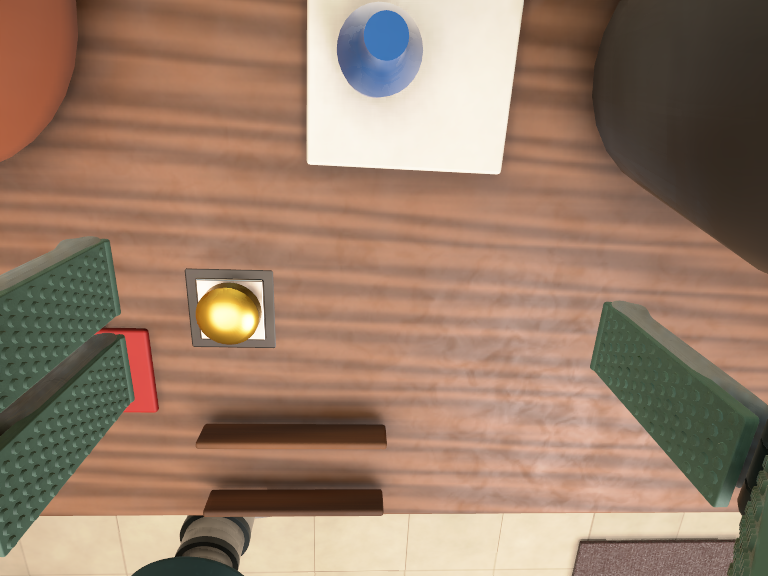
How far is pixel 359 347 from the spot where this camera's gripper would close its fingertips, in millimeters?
420

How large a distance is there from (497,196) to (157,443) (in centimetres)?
50.5

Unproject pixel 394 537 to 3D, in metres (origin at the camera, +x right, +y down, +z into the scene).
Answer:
(0.036, 0.856, 1.720)

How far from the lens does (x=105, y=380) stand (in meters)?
0.161

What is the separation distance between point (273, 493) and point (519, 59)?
57.5 cm

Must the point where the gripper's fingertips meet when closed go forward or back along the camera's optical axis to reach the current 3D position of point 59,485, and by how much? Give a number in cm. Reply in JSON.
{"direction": "back", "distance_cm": 3.6}

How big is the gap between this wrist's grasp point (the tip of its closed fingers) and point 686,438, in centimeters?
9.9

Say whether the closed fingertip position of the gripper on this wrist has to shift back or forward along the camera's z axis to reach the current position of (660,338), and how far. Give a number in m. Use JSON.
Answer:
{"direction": "back", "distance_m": 0.029}

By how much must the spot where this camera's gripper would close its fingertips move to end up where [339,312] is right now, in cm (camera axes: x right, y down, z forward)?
(-4.4, 1.4, 39.9)

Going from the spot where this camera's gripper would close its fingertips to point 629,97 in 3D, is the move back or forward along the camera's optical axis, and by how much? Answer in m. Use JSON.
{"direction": "forward", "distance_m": 0.226}

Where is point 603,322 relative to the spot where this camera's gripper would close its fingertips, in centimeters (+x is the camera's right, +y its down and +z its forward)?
(8.3, -0.2, -0.2)

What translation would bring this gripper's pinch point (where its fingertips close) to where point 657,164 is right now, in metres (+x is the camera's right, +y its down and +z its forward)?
(0.214, -0.108, 0.206)

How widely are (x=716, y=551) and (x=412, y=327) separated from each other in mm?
1893

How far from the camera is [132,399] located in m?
0.179

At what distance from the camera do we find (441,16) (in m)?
0.463

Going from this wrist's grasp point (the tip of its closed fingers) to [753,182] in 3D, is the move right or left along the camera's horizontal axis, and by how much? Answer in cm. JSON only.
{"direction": "right", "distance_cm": 21.2}

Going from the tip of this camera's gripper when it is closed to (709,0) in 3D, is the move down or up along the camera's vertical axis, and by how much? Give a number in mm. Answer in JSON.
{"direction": "up", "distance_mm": 180}

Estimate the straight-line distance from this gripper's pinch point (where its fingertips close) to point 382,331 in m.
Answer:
0.412

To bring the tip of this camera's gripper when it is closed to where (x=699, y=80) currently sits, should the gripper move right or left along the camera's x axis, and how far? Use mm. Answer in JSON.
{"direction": "right", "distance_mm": 192}

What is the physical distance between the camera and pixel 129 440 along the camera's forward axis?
62.1cm
